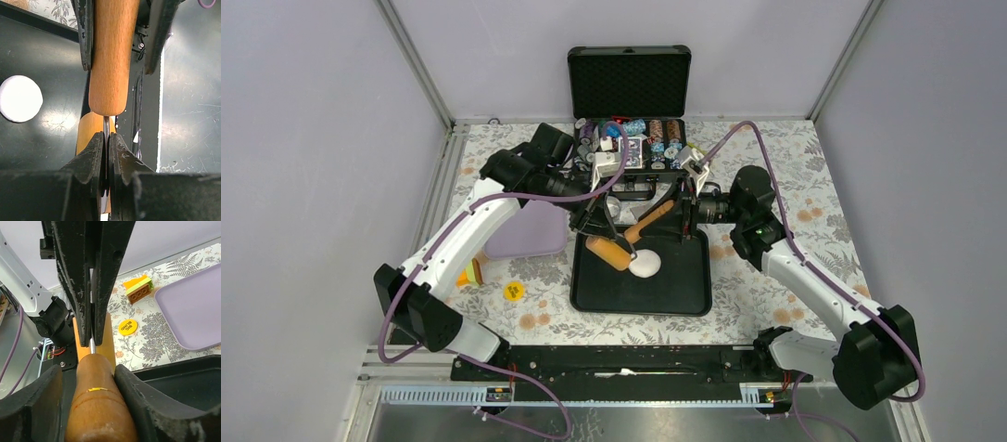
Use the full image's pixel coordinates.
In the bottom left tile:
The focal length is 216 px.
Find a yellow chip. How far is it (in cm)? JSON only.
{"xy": [128, 327], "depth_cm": 54.9}
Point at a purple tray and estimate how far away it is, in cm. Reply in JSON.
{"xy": [219, 304], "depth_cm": 47.4}
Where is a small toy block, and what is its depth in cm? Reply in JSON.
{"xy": [138, 288], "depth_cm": 58.1}
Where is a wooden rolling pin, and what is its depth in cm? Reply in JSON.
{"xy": [97, 419], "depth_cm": 8.3}
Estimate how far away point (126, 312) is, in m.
0.59
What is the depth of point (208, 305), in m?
0.49
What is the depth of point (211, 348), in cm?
42.4
